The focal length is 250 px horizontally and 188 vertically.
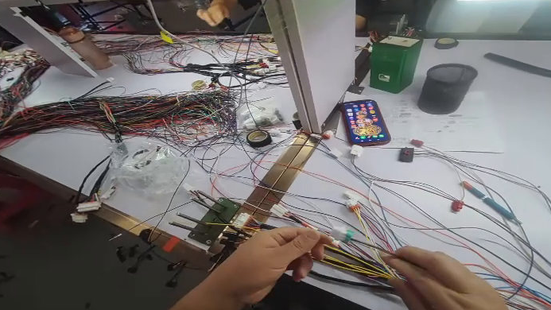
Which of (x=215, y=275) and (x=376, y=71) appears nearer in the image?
(x=215, y=275)

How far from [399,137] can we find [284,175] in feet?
0.812

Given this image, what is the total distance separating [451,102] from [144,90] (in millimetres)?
886

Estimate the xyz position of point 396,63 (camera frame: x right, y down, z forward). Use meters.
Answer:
(0.258, -0.260, 0.504)

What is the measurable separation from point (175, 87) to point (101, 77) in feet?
1.523

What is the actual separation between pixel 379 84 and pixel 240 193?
0.466 meters

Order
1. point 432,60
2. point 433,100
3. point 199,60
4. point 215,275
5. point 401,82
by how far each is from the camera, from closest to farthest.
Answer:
1. point 215,275
2. point 433,100
3. point 401,82
4. point 432,60
5. point 199,60

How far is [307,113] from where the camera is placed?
19.18 inches

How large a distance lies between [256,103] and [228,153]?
0.189 meters

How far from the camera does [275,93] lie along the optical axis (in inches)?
25.97

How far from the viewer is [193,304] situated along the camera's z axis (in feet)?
0.841

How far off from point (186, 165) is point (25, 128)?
0.671m

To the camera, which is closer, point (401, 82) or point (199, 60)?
point (401, 82)

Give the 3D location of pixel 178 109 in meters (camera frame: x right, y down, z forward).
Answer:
(-0.253, -0.165, 0.689)

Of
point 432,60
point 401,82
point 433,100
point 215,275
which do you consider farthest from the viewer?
point 432,60

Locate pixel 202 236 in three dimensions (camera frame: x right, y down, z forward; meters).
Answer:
(-0.118, 0.179, 0.438)

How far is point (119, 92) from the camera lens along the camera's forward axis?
89.9 centimetres

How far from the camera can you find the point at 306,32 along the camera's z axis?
0.335 metres

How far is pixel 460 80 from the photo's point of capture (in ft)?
1.465

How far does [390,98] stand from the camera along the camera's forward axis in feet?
1.874

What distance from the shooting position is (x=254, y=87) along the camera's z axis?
0.708m

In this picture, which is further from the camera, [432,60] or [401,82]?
[432,60]

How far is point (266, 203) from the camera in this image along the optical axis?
45.3 centimetres
